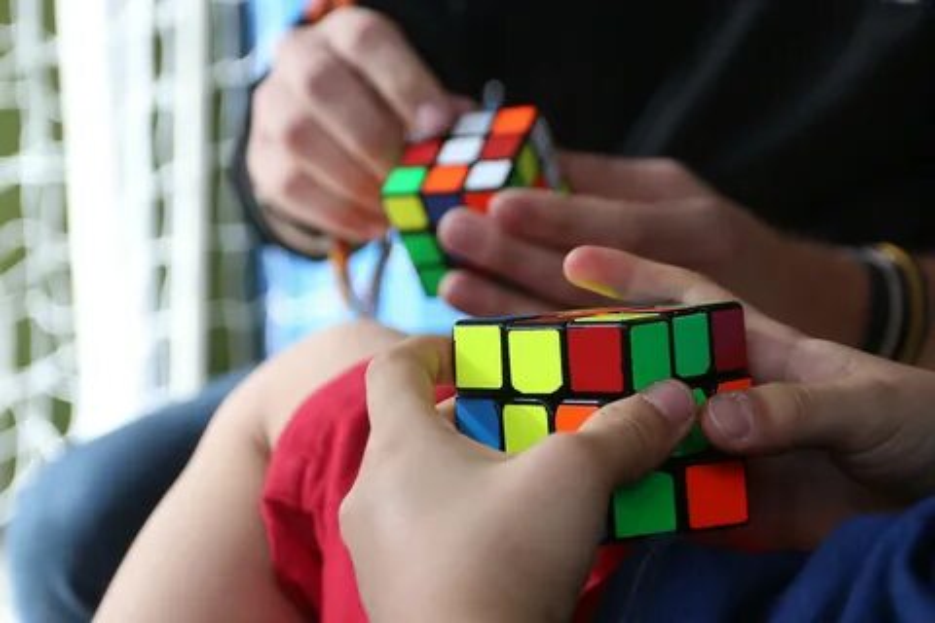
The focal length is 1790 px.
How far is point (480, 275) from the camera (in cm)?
63.0
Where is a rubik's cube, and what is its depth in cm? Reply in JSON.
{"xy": [598, 372], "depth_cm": 46.0}
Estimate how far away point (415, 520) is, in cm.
43.7
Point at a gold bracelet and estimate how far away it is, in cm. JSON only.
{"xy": [912, 300], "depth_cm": 66.7}
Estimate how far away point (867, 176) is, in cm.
77.8
